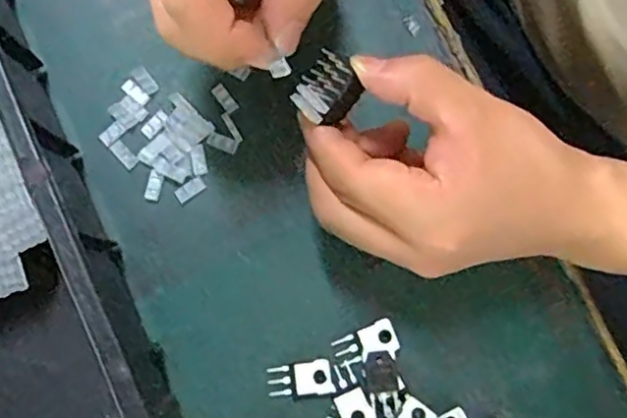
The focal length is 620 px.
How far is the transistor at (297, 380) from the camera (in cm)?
30.0
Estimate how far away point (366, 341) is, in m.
0.30
